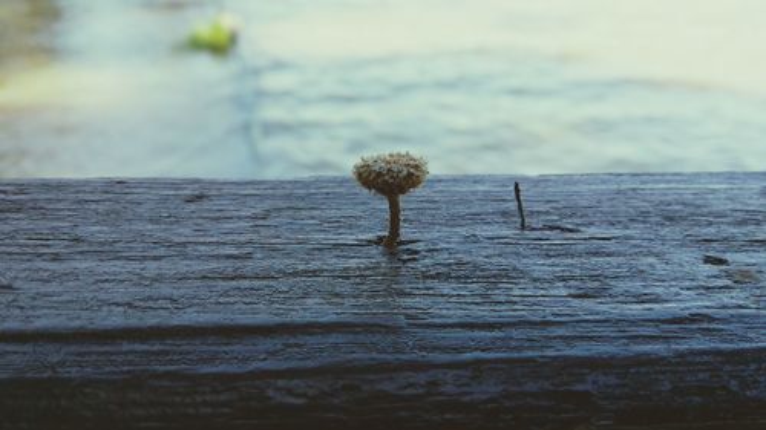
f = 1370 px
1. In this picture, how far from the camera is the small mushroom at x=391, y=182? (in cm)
About 36.1 centimeters from the camera.
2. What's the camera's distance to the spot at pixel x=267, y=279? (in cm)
Approximately 35.1 centimeters.
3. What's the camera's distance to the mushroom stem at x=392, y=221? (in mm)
About 370 millimeters.
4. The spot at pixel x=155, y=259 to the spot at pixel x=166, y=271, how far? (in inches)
Around 0.4 inches, point to point.
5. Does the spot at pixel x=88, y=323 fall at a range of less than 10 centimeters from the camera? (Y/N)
N
